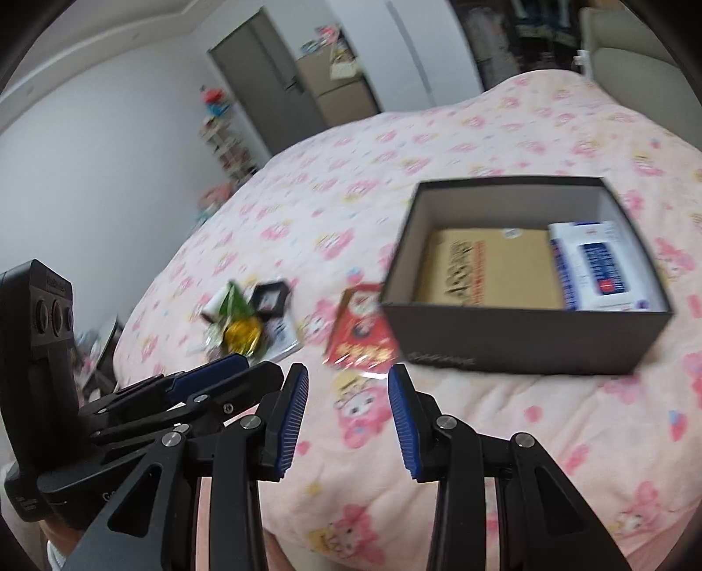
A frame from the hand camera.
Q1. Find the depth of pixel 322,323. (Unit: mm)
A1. 405 millimetres

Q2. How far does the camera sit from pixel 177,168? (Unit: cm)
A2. 188.4 centimetres

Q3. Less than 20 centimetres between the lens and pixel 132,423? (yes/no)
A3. Yes

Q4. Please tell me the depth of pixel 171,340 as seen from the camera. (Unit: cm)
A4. 53.9 centimetres

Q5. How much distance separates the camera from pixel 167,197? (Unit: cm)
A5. 185.3 centimetres

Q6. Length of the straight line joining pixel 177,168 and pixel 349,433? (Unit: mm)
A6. 2601 millimetres

